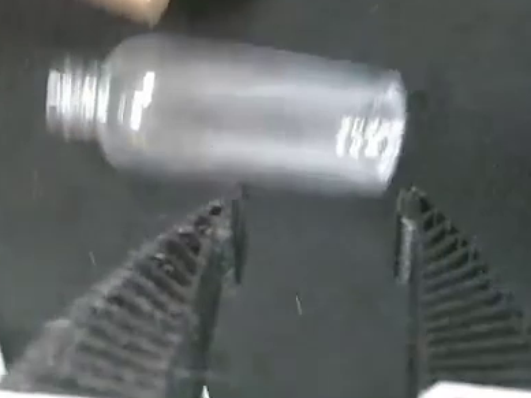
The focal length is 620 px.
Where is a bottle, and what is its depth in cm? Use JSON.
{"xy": [174, 105], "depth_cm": 21.9}
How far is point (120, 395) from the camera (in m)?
0.085
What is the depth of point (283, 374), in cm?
23.5
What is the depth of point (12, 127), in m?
0.211
